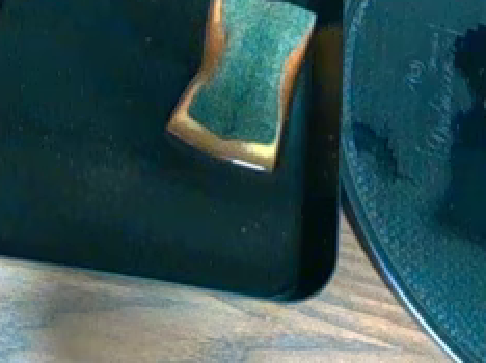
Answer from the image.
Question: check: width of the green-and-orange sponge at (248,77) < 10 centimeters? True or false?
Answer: True

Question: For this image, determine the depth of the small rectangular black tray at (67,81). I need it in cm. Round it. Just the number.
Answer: 35

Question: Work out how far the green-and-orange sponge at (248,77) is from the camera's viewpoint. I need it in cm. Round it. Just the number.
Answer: 33

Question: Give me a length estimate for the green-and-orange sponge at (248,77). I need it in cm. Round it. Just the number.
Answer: 9

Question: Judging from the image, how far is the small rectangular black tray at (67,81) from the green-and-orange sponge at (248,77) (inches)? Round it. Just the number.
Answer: 4

